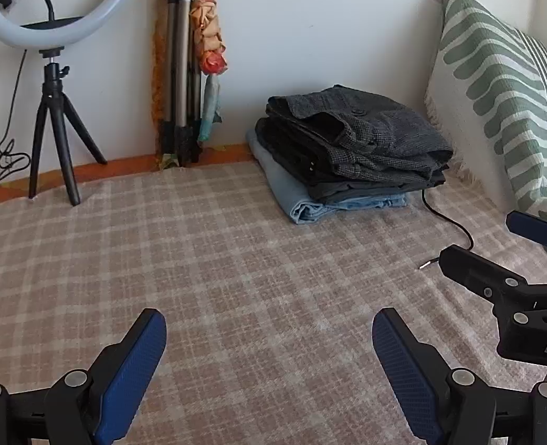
depth order point 53,255 vs point 399,101 - farther - point 399,101
point 417,176 vs point 238,76 closest - point 417,176
point-to-point distance point 208,255–point 238,76 - 13.6 inches
camera depth of point 513,171 - 20.1 inches
point 169,321 depth (from camera) - 10.5 inches
